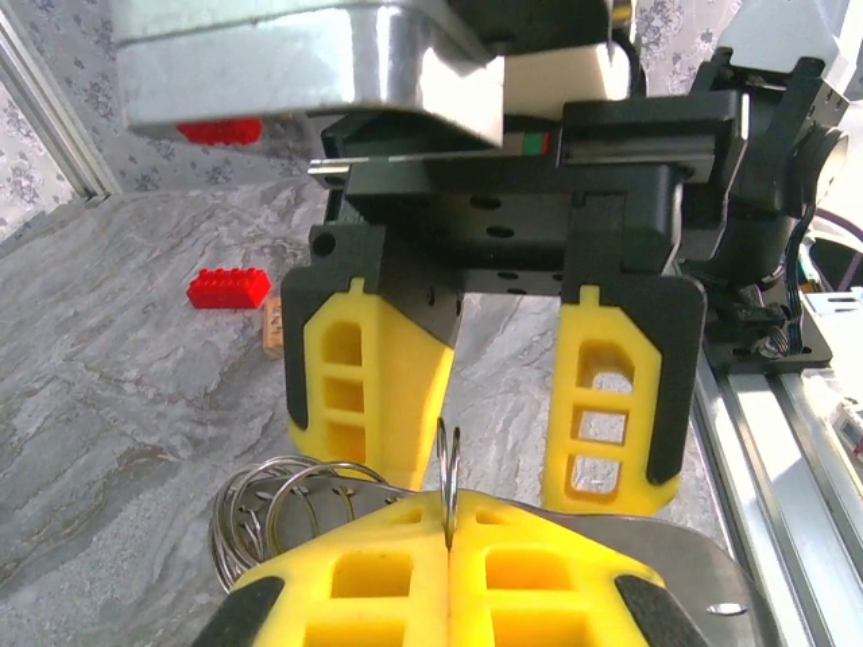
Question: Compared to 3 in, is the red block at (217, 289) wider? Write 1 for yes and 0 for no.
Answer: 0

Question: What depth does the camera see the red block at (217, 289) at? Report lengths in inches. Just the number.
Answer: 17.9

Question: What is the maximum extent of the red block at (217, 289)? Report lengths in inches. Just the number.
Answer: 2.7

